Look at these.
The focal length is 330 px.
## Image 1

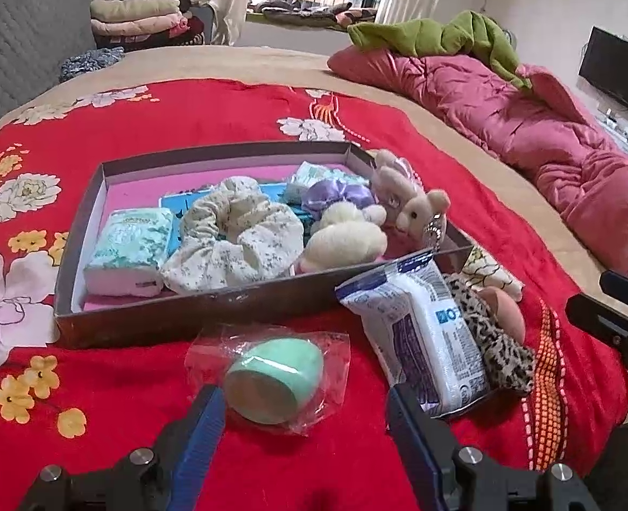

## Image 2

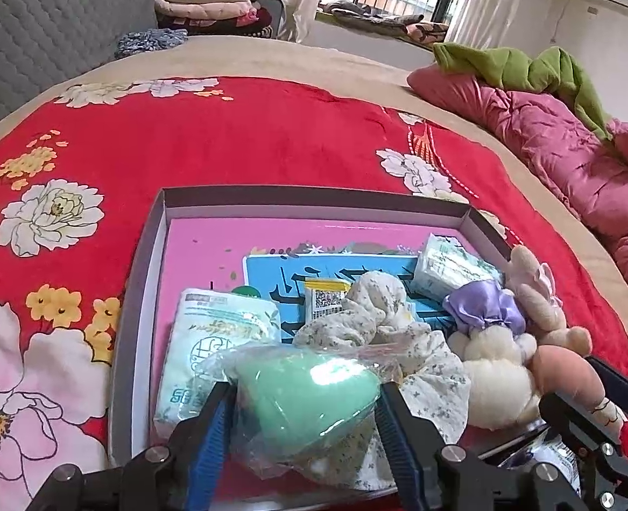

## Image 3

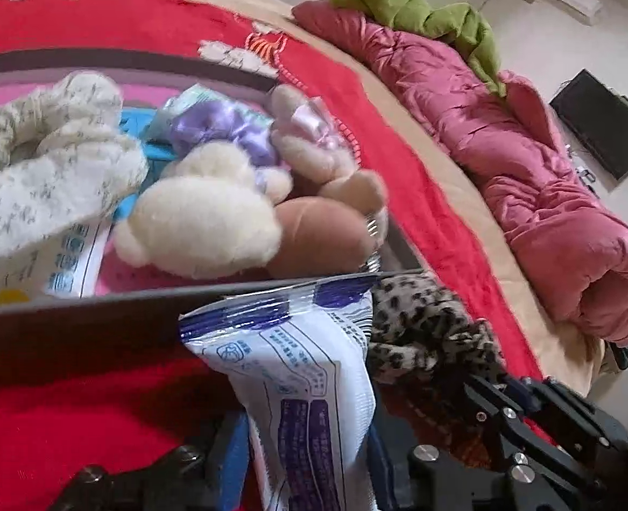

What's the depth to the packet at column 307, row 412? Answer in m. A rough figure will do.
0.09
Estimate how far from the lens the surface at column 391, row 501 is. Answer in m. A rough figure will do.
0.06
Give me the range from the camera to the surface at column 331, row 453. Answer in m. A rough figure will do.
0.08
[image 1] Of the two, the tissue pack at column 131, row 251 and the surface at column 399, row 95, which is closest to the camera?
tissue pack at column 131, row 251
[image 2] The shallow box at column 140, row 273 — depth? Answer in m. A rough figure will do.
0.18
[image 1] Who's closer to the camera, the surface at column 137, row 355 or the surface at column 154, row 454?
surface at column 154, row 454
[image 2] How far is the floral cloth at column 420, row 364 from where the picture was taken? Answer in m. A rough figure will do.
0.14
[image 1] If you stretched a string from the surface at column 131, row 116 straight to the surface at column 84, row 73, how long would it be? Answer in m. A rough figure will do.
0.84
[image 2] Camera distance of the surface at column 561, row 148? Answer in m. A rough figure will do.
0.68
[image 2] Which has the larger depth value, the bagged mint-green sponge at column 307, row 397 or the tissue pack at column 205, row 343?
tissue pack
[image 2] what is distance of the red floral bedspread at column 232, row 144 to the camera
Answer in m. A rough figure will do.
0.36
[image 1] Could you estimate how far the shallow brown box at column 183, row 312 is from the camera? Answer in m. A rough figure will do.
0.17
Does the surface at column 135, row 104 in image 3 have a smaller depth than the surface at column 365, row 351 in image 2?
no
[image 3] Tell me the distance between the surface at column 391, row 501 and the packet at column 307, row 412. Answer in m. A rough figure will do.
0.04
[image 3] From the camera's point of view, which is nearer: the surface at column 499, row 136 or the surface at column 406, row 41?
surface at column 499, row 136
